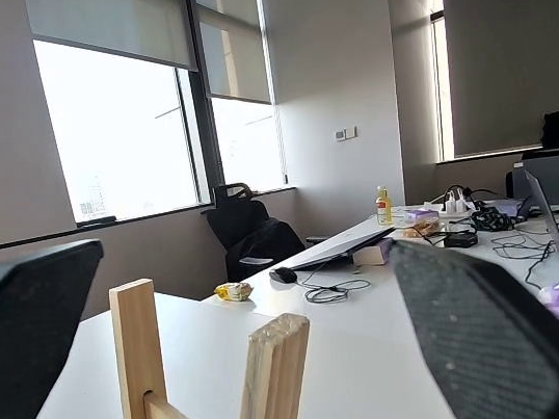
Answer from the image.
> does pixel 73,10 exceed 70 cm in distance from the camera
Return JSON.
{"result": true}
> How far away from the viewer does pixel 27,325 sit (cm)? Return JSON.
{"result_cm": 5.9}
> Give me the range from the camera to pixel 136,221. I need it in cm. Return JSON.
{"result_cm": 159.2}
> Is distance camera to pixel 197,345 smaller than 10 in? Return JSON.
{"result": false}
